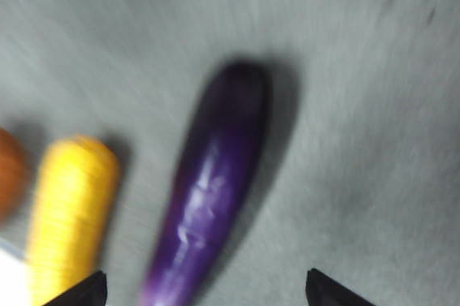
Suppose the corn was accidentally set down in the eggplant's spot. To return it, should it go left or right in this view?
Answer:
left
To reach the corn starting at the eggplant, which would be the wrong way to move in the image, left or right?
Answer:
right
